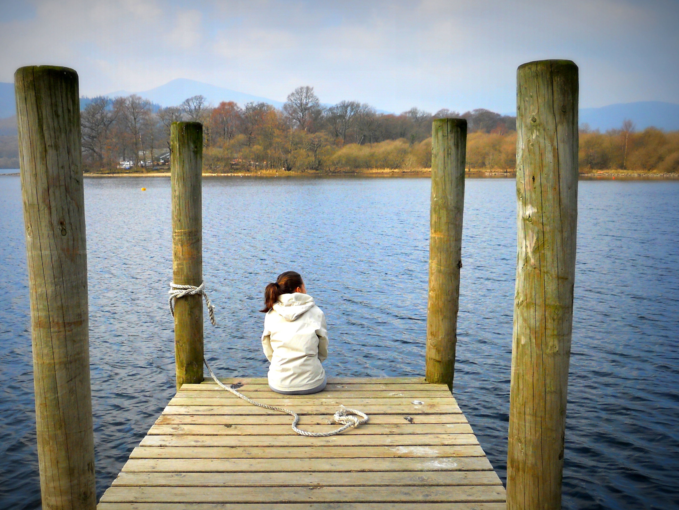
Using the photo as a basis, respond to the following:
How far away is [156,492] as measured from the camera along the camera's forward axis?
4486mm

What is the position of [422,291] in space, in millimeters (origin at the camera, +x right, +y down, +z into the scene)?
(2524, 1120, 18931)

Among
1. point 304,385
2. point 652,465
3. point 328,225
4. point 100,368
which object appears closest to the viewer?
point 304,385

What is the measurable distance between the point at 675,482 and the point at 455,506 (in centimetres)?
462

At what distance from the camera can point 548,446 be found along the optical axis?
11.7 feet

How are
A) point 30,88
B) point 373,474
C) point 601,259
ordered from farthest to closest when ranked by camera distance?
1. point 601,259
2. point 373,474
3. point 30,88

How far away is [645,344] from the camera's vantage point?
525 inches

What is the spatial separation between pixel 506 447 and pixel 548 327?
556 centimetres

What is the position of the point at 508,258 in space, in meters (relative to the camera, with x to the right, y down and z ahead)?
(6.77, 0.14, 25.01)

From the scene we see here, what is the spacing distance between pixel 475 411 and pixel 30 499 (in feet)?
20.7

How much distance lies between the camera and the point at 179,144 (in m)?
6.85

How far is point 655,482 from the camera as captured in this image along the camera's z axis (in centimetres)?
748

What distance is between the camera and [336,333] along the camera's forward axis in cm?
1395

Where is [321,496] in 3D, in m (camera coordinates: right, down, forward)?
(-0.13, 1.77, 4.43)

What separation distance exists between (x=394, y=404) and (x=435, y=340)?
41.3 inches

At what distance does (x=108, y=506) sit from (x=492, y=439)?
5773mm

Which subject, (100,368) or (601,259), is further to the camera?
(601,259)

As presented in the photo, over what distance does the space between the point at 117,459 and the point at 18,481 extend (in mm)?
1166

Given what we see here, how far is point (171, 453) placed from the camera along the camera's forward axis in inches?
204

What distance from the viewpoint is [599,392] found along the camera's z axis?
10491mm

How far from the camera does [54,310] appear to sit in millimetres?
3330

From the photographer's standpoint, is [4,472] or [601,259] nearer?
[4,472]
